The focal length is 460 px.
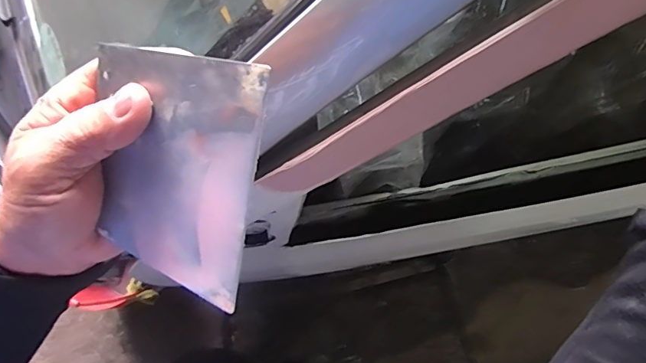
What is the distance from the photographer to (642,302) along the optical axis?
200mm

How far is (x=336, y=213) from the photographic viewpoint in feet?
1.930

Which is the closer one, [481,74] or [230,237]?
[230,237]

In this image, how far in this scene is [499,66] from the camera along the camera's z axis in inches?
9.24

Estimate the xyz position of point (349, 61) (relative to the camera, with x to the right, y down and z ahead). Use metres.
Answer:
(0.017, -0.076, 0.291)

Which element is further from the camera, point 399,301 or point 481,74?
point 399,301

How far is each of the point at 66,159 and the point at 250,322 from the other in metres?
1.179

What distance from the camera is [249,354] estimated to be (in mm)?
1268

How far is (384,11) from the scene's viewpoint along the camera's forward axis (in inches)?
10.00

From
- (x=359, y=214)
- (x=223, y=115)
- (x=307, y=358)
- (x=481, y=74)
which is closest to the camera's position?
(x=223, y=115)

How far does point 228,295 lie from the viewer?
0.751 ft

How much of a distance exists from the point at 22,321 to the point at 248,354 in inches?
40.54

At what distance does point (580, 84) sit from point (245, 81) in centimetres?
63.6

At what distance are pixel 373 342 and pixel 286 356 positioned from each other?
0.298 m

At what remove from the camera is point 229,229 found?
215 mm

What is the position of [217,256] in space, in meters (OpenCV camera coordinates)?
(-0.051, 0.036, 0.224)

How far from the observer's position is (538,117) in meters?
0.717

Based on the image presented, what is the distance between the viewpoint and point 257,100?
0.619ft

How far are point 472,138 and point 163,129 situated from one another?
2.037 ft

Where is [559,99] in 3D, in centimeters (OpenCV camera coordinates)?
(36.1, -12.5, 69.4)

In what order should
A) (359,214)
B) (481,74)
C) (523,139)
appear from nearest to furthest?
(481,74), (359,214), (523,139)

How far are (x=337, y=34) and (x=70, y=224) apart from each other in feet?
0.562

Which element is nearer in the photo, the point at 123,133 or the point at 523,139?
the point at 123,133
